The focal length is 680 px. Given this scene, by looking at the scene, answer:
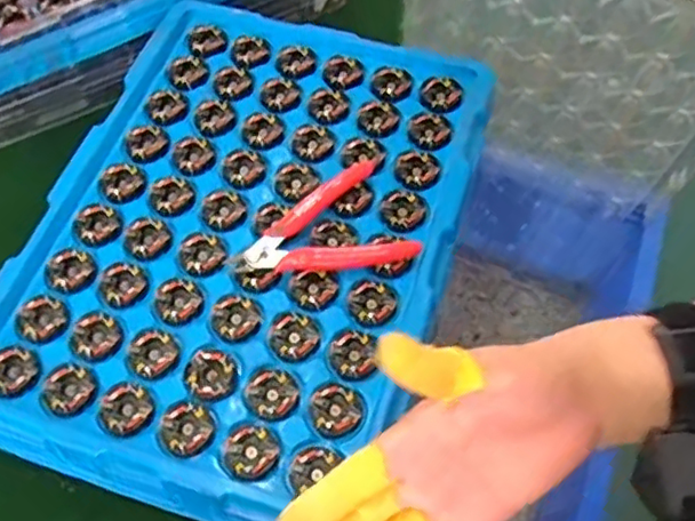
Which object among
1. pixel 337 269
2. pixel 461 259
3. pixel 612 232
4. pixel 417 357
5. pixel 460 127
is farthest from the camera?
pixel 461 259

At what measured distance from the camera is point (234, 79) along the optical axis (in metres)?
0.538

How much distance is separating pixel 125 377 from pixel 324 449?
0.425 ft

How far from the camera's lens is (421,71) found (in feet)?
1.787

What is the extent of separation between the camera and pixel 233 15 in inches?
22.28

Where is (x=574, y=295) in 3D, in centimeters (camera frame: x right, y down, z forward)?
(25.7, 4.0, 78.6)

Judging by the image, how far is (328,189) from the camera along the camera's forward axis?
0.470 meters

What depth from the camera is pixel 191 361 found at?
41.6 centimetres

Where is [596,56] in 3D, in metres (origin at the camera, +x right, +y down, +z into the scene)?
(0.199, -0.164, 0.564)

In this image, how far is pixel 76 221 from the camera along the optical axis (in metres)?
0.466

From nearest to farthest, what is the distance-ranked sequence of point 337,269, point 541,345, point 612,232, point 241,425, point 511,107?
point 541,345, point 241,425, point 337,269, point 511,107, point 612,232

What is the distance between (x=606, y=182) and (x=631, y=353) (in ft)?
1.209

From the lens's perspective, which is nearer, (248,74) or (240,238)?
(240,238)

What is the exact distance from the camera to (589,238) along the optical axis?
73.1 centimetres

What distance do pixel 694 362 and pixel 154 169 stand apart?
365mm

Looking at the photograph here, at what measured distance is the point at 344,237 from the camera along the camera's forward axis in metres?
0.468

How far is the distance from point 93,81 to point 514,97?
0.373m

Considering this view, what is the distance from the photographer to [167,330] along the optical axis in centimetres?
42.7

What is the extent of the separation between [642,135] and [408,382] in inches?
16.55

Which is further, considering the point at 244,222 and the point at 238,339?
the point at 244,222

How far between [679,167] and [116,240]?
48.4 cm

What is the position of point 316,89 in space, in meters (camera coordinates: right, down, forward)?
(-0.025, -0.132, 0.534)

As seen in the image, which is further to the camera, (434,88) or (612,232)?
(612,232)
